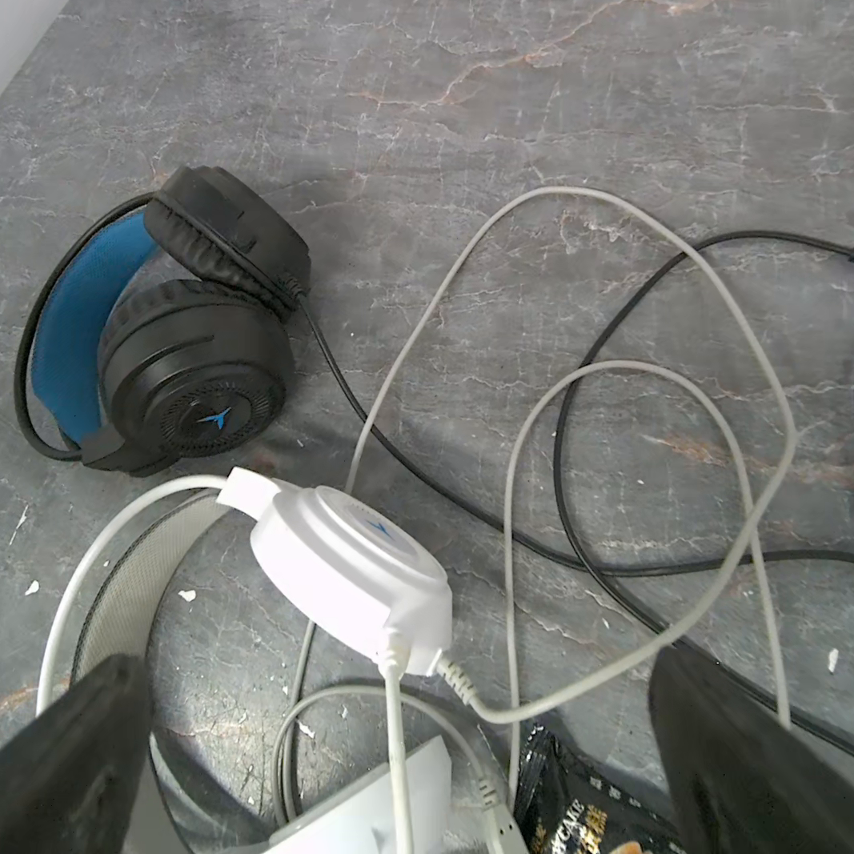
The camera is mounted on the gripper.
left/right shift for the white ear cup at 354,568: Left by 1.5 cm
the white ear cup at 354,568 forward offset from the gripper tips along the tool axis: 9.3 cm
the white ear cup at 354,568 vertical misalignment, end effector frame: Down by 7.1 cm
